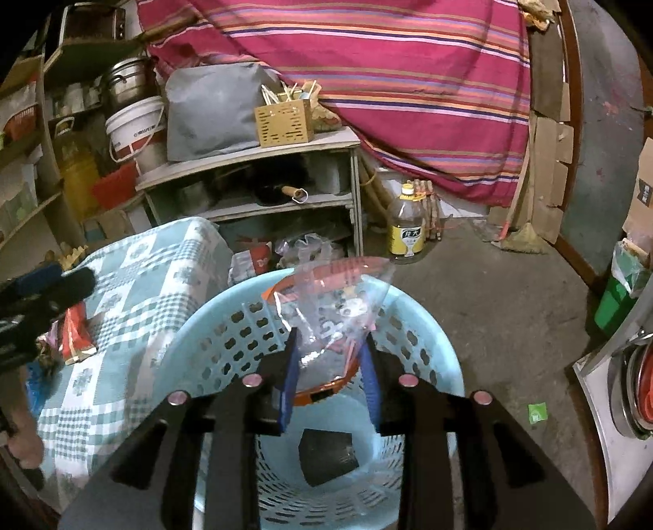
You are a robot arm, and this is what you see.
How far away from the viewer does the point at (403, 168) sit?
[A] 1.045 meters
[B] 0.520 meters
A
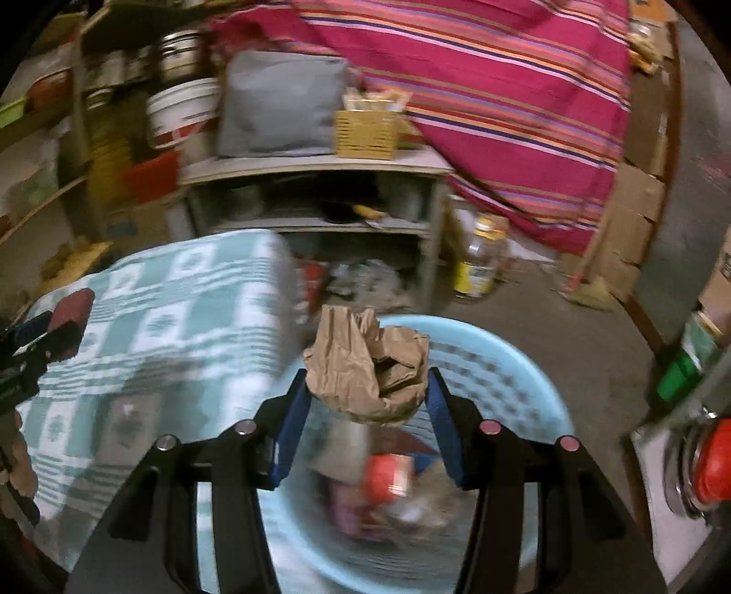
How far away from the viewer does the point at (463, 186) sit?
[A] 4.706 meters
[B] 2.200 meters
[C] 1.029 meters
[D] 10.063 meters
C
